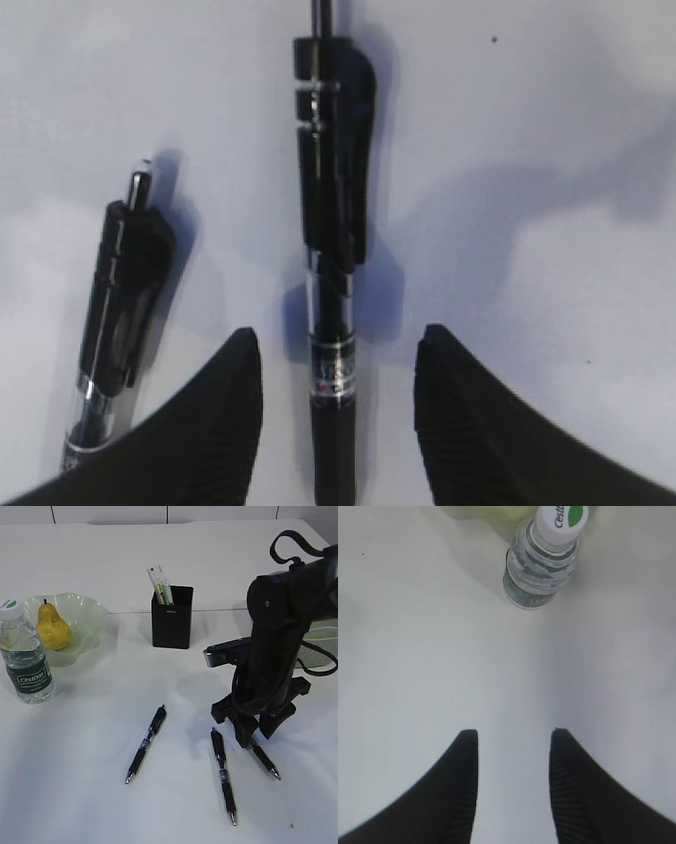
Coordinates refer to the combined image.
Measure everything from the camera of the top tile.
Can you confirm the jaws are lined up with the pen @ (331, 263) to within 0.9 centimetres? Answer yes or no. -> no
